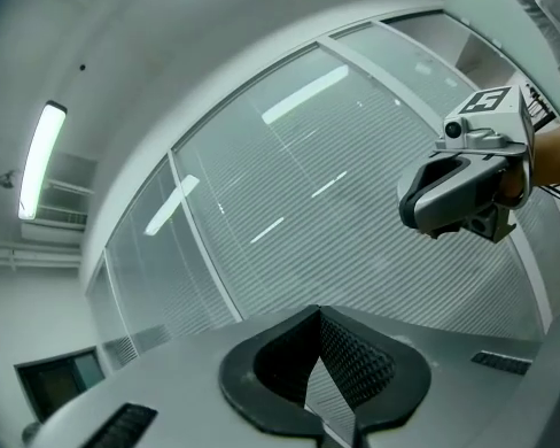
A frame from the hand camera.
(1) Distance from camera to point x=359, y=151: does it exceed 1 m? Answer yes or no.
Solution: No.
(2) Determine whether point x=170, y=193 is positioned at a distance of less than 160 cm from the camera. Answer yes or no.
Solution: Yes.
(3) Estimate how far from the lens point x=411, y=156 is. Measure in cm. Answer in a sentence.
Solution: Seen from the camera, point x=411, y=156 lies at a depth of 57.9 cm.
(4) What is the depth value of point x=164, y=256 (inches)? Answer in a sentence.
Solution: Point x=164, y=256 lies at roughly 40.0 in from the camera.
